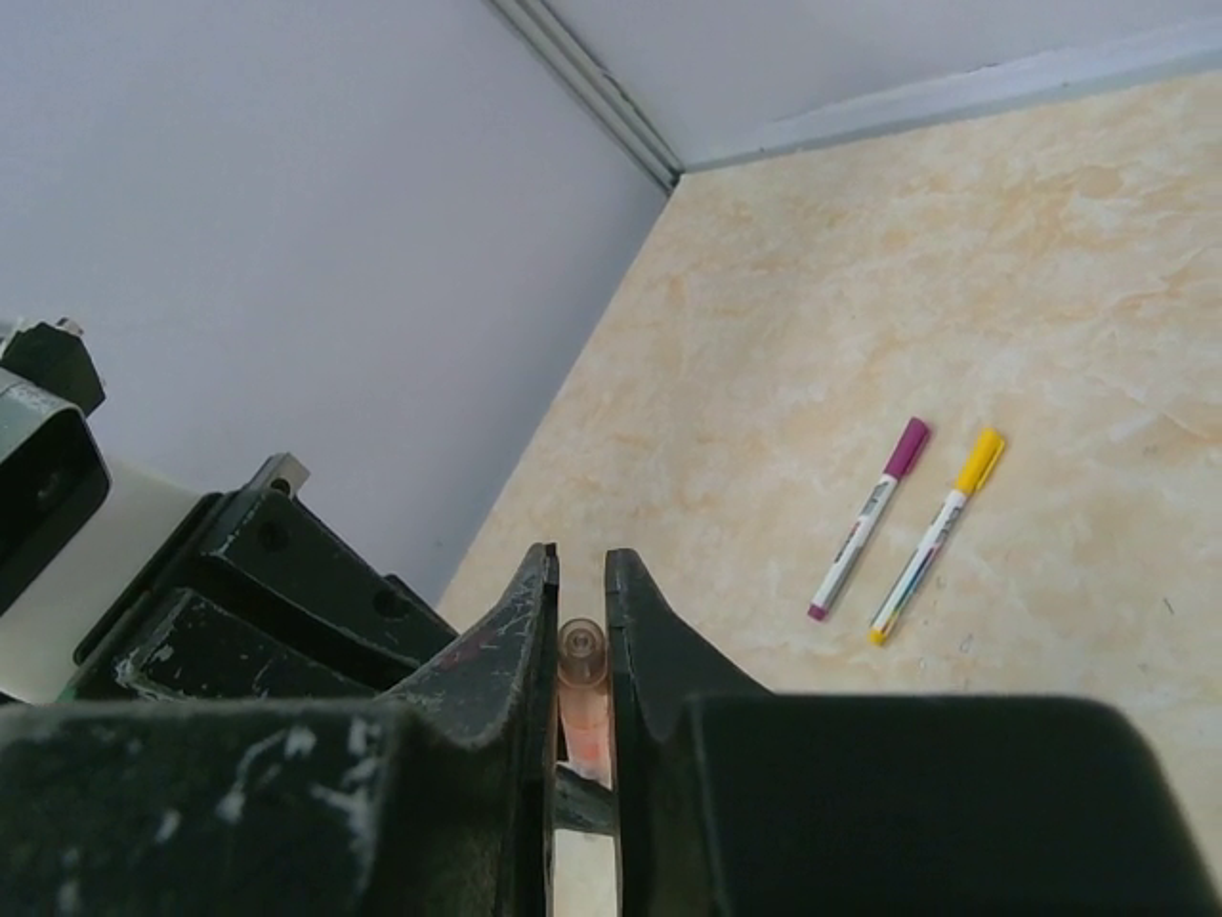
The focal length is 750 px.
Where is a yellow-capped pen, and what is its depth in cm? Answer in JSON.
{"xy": [986, 449], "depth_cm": 42.5}
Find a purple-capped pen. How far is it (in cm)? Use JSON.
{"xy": [913, 438], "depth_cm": 46.3}
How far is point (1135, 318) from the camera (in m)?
0.413
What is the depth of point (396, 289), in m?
0.752
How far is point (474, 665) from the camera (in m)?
0.089
